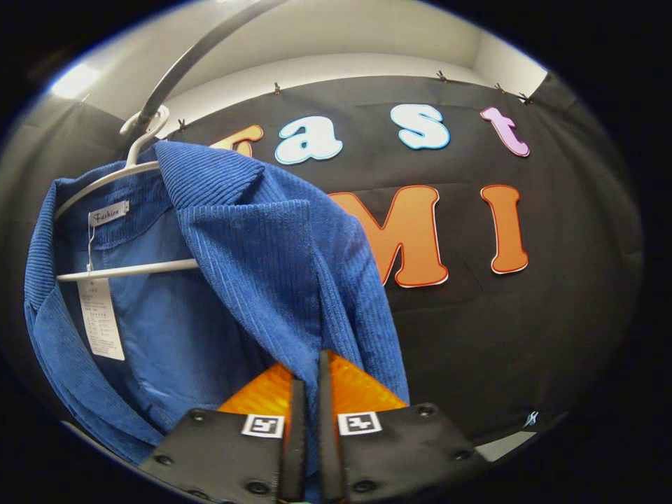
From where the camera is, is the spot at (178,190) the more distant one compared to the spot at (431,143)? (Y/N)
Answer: N
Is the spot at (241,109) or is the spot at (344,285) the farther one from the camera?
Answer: spot at (241,109)
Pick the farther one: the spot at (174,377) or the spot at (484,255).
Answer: spot at (484,255)
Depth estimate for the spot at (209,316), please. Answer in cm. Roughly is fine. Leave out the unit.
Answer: 15
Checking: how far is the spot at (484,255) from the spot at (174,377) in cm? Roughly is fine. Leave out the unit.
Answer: 76
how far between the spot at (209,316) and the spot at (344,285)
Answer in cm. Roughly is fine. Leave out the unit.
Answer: 11
